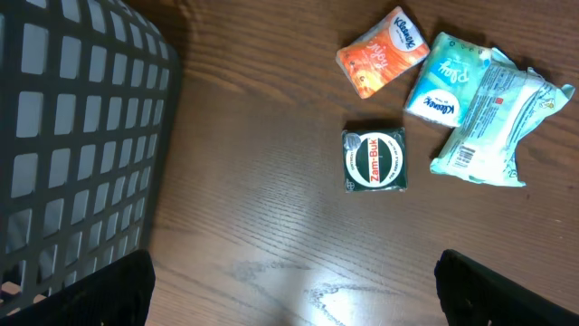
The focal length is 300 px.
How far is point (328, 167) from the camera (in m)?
0.329
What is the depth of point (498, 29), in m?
0.281
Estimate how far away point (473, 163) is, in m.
0.272
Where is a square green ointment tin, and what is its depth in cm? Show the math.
Position in the image: (374, 148)
Opposite edges: (344, 162), (405, 159)
Size in the image = √((405 − 344)² + (162 − 159)²) = 61 px
True size ≈ 6.0 cm
Depth = focal length × true size / size in the image = 300 × 6.0 / 61 = 29.5 cm
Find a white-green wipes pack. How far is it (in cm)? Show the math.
Position in the image: (517, 99)
Opposite edges: (473, 182), (533, 70)
Size in the image = √((533 − 473)² + (182 − 70)²) = 127 px
True size ≈ 11.0 cm
Depth = focal length × true size / size in the image = 300 × 11.0 / 127 = 26.0 cm
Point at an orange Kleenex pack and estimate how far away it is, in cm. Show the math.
Position in the image: (391, 49)
Opposite edges: (347, 76), (417, 29)
Size in the image = √((417 − 347)² + (76 − 29)²) = 84 px
True size ≈ 7.4 cm
Depth = focal length × true size / size in the image = 300 × 7.4 / 84 = 26.4 cm
